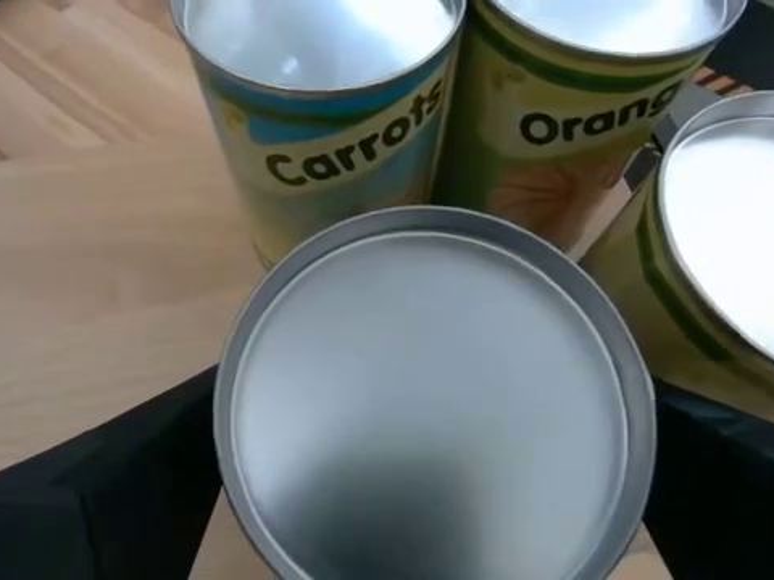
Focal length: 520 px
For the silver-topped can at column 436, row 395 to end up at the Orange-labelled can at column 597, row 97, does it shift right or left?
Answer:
right
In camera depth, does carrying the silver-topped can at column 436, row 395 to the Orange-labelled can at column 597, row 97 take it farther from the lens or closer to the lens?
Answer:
farther
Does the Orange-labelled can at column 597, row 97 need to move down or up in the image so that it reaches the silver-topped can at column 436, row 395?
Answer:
down
